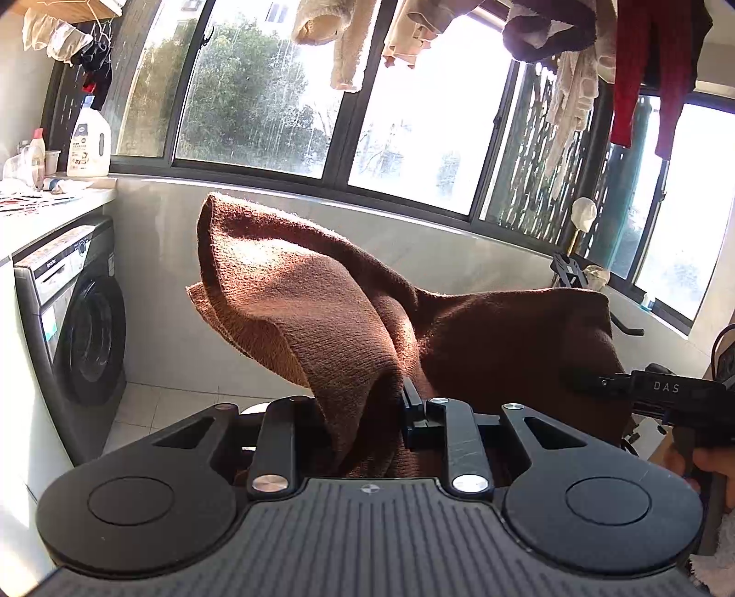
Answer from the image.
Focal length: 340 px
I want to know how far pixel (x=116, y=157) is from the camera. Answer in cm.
106.3 centimetres

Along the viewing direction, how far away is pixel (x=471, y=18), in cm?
119.2 centimetres

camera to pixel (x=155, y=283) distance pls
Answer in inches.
48.6 inches

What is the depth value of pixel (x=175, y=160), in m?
1.193 metres

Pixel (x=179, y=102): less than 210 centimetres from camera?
yep

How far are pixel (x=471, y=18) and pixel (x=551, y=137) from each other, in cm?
81.2 centimetres

